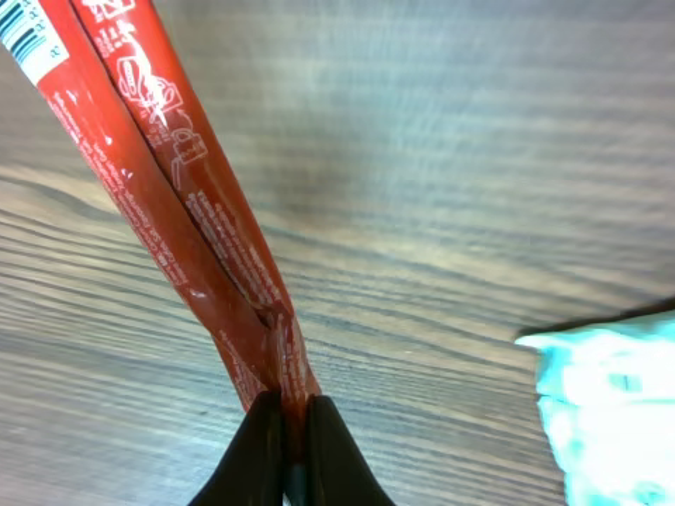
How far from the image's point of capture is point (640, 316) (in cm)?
19.4

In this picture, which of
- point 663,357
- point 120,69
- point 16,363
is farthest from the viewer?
point 16,363

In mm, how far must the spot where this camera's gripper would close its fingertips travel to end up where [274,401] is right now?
11

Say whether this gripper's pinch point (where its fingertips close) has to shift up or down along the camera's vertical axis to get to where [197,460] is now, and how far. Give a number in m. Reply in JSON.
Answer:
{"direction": "down", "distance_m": 0.058}

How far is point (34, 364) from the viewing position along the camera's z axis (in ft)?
0.63

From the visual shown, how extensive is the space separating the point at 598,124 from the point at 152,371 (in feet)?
0.68

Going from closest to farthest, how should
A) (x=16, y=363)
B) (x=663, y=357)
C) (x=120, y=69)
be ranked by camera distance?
(x=120, y=69) < (x=663, y=357) < (x=16, y=363)

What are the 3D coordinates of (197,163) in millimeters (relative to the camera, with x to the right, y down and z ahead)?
(-26, -17, 83)

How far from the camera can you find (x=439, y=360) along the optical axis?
19.5 cm

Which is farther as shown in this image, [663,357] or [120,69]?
[663,357]

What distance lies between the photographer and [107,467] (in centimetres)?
19.9

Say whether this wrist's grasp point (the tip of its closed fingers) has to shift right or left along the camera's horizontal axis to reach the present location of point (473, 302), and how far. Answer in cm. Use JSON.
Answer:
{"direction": "right", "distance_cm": 6.3}

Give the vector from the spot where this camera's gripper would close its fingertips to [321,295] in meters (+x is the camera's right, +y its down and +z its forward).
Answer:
(0.001, -0.017, 0.095)

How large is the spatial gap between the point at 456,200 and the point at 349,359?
0.08 meters

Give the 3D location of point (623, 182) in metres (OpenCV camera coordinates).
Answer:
(0.111, -0.028, 0.186)

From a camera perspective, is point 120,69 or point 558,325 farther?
point 558,325

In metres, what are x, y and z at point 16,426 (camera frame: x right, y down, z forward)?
(-0.146, 0.079, 0.195)

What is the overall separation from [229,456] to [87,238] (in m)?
0.15

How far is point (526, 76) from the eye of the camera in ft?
0.59

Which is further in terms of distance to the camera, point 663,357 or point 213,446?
point 213,446

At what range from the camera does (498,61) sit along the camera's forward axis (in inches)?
6.99

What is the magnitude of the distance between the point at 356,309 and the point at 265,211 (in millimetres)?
55

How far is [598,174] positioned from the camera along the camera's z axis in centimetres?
18.5

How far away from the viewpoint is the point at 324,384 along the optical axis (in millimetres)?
195

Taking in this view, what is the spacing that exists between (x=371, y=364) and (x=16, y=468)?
171 millimetres

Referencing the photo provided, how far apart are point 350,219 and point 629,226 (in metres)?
0.11

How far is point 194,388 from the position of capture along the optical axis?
0.637 feet
